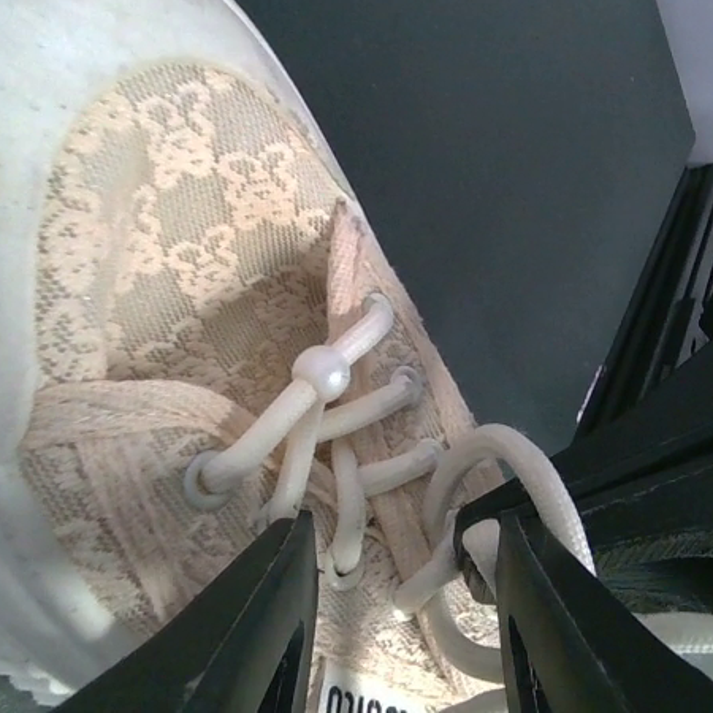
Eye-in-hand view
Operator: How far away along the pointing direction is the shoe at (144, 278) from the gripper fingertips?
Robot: Still 0.9in.
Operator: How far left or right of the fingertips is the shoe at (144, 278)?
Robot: Should be 1.7in left.
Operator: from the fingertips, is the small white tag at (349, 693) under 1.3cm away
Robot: no
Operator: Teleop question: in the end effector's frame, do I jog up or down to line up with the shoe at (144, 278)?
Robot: The gripper should go up.
